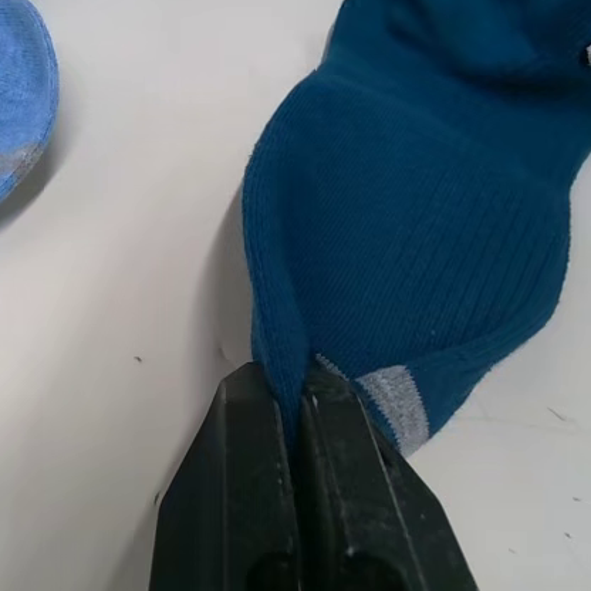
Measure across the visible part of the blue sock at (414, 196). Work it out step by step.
Real size ≈ 7.5 cm
Edges: (261, 136), (567, 256)
Apparent size = √((567 - 261)² + (256 - 136)²) = 329 px
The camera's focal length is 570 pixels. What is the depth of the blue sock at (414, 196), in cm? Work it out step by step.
Depth = focal length · real size / apparent size = 570 · 7.5 / 329 = 13.0 cm
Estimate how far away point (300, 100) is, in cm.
13.6
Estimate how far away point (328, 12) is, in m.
0.20
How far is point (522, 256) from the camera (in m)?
0.12
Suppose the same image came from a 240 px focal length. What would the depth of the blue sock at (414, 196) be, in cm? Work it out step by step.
Depth = focal length · real size / apparent size = 240 · 7.5 / 329 = 5.5 cm
